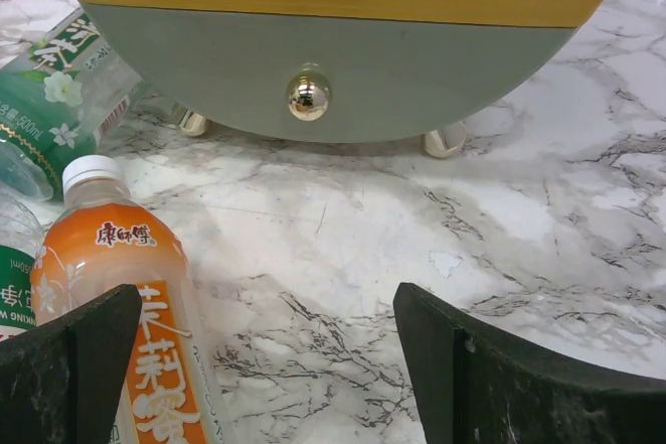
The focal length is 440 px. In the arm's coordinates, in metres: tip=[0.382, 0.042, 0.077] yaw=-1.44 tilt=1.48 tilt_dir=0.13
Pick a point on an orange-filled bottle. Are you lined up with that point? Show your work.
Orange-filled bottle: pixel (110, 247)
Spot straight below the gripper: (275, 356)
Error right in the picture ≈ -0.058 m
Error up in the picture ≈ 0.021 m
Picture right, in the arm's axes = (cos(yaw), sin(yaw)) = (cos(-1.44), sin(-1.44)) = (0.130, -0.991)
Picture up, in the arm's axes = (-sin(yaw), cos(yaw)) = (0.991, 0.130)
Move = error right × picture right + error up × picture up = -0.058 × (0.130, -0.991) + 0.021 × (0.991, 0.130) = (0.013, 0.060) m
Goal = tip + move = (0.382, 0.042) + (0.013, 0.060) = (0.395, 0.102) m
Length of the move = √(0.013² + 0.060²) = 0.061 m
Lined up (within 0.02 m)? 0.061 ≥ 0.02, so no
